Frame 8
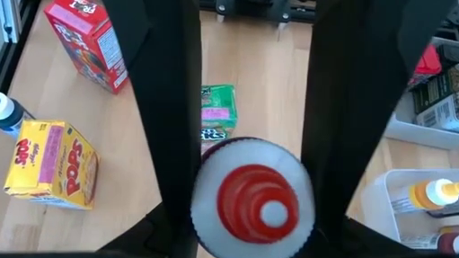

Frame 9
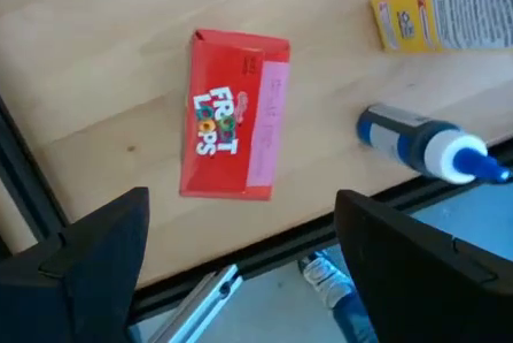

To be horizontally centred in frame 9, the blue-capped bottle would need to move left.
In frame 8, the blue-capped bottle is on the left.
